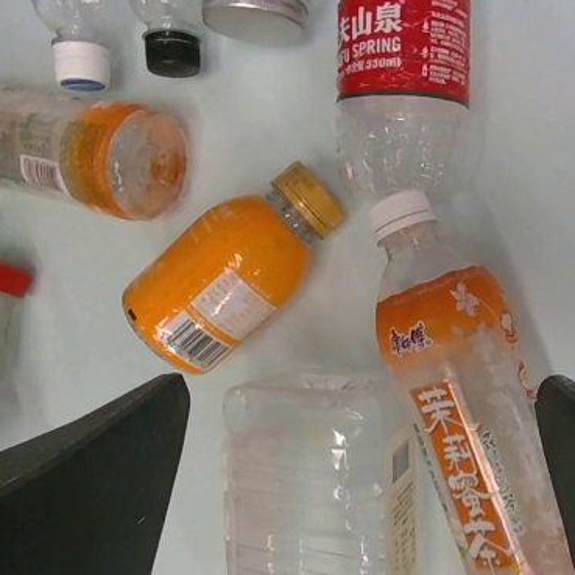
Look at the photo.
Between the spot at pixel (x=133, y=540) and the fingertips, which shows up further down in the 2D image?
The spot at pixel (x=133, y=540)

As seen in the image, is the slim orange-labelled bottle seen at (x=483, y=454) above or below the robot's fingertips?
Below

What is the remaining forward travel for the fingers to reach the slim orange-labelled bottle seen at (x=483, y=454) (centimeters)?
3.4 cm

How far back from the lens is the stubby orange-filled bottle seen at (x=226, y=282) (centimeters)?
29.4 cm

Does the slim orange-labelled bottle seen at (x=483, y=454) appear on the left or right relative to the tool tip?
Right

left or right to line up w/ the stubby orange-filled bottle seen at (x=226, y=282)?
Left

